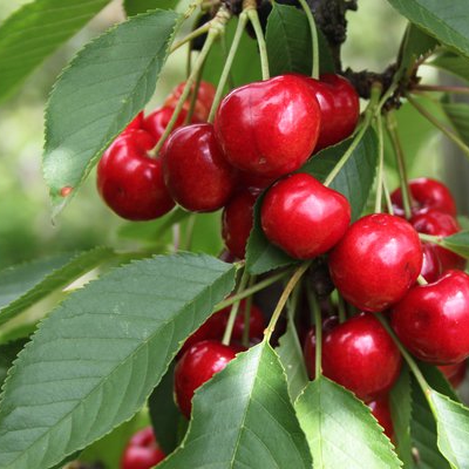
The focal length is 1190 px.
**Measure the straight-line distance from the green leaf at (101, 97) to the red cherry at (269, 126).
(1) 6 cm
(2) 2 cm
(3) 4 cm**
3

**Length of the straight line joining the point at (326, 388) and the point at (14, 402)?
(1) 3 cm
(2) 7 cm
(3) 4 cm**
2

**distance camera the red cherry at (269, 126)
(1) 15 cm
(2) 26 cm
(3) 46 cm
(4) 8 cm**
2

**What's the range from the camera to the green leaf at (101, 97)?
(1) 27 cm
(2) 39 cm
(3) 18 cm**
1

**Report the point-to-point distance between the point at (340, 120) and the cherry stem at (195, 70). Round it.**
4 cm

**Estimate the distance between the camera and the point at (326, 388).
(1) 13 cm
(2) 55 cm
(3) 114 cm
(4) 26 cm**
4

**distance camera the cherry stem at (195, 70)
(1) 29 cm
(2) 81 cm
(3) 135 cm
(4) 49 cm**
1

